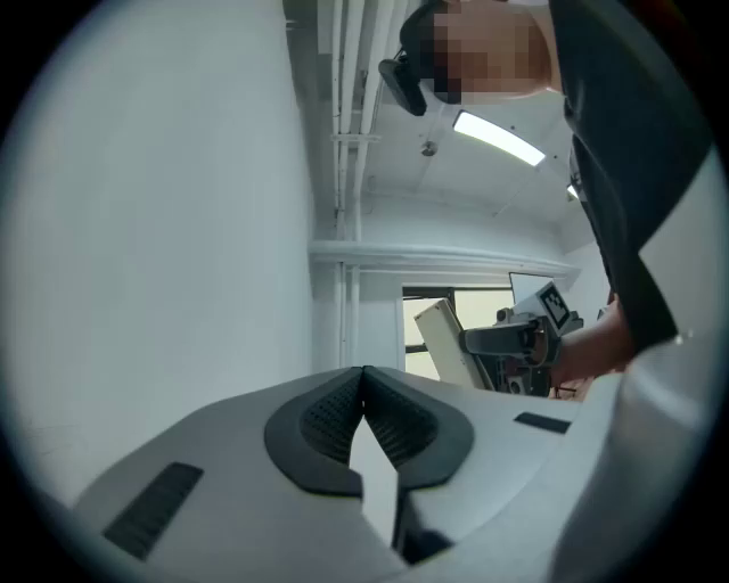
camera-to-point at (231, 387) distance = 0.49 m
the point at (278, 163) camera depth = 0.77 m
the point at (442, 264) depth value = 2.03 m
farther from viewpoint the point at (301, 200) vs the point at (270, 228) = the point at (301, 200)
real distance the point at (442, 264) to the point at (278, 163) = 1.96 m
